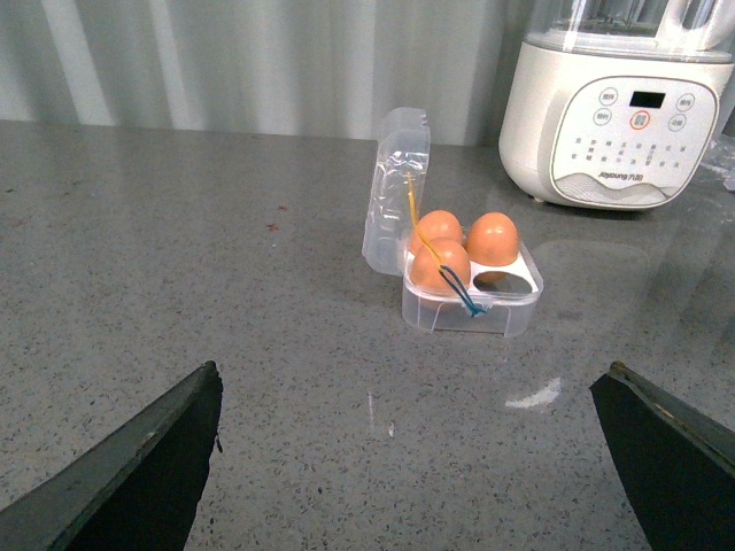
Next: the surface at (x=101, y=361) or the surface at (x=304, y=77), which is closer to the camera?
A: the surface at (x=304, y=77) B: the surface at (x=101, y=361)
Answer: B
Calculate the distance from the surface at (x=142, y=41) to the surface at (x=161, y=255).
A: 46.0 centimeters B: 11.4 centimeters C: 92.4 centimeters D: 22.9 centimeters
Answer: A
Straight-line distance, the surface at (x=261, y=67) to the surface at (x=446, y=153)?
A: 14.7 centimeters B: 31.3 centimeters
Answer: B
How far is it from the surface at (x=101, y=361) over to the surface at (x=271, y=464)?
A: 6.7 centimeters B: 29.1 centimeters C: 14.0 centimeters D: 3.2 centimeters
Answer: C
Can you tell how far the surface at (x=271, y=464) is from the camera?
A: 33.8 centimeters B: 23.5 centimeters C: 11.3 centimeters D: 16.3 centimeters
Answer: B
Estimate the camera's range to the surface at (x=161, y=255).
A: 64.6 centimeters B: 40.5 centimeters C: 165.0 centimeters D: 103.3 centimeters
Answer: B
